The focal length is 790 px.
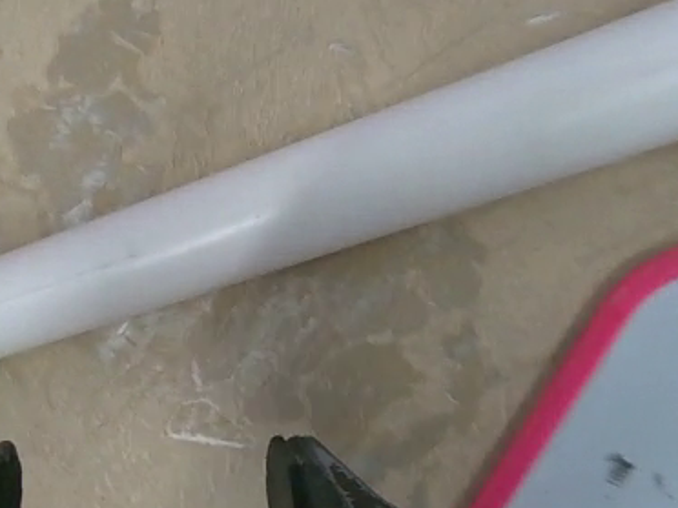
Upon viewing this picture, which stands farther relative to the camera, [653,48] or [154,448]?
[154,448]

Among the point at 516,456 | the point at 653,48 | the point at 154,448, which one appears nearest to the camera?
the point at 653,48

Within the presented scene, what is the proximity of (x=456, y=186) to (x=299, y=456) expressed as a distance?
63 mm

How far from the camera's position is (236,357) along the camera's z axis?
19.1 cm

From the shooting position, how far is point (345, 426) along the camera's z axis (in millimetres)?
184

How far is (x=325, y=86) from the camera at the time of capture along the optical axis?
0.193 meters

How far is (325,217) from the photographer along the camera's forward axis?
6.57 inches

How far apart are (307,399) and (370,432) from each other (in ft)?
0.055

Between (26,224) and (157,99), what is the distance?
5.1 centimetres

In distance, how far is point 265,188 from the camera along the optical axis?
167 mm

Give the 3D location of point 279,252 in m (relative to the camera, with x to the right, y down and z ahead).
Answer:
(-0.013, 0.000, 0.171)

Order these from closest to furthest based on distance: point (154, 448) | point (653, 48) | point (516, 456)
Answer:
1. point (653, 48)
2. point (516, 456)
3. point (154, 448)

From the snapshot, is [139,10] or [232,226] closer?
[232,226]

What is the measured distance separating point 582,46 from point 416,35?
43mm

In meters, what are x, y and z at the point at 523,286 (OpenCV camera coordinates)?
(0.039, 0.007, 0.178)

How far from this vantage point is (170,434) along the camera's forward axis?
7.61 inches

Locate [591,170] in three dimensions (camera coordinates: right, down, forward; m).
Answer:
(0.052, -0.017, 0.178)

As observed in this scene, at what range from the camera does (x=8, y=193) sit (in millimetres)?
210

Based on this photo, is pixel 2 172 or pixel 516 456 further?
pixel 2 172

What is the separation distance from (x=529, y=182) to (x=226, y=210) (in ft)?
0.201

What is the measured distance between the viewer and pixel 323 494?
0.115 m

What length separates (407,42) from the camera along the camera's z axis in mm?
189

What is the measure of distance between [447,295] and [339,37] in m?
0.066
